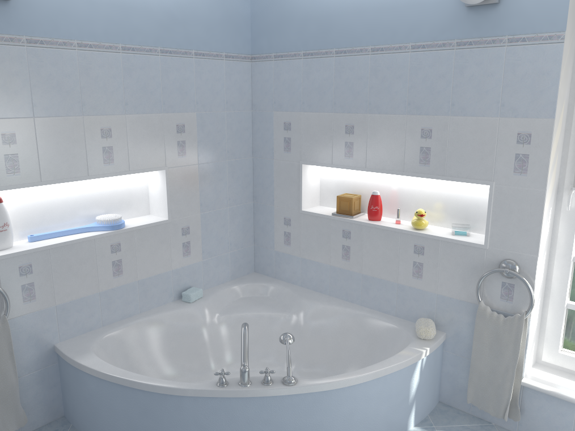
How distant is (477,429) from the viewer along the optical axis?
2739mm

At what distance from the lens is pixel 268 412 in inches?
93.3

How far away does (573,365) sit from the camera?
8.65 feet

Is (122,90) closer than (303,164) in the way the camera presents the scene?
Yes

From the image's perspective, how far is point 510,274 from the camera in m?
2.56

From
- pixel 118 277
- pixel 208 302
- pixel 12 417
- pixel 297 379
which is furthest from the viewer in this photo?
pixel 208 302

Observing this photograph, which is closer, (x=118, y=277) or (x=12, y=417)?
(x=12, y=417)

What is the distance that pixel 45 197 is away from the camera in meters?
2.78

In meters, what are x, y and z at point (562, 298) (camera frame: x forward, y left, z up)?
(2.61, -1.43, -0.43)

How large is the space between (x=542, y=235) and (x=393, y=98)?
1.07 meters

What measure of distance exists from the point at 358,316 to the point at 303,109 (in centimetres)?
138

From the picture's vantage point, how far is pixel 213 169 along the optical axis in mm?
3406

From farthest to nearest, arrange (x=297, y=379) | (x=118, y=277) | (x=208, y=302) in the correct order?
(x=208, y=302) > (x=118, y=277) > (x=297, y=379)

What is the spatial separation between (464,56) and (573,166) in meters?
0.76

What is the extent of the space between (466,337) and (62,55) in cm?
262

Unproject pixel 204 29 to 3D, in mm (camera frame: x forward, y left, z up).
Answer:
(3180, 522, 1176)

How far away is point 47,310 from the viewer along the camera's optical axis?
269 cm

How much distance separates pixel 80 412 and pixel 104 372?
39 centimetres

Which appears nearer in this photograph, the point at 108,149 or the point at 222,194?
the point at 108,149

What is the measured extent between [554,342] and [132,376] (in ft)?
7.17

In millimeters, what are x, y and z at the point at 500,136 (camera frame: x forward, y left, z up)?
(2495, -1056, 394)

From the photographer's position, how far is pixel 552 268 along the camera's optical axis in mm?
2641

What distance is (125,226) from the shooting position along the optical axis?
3003 mm
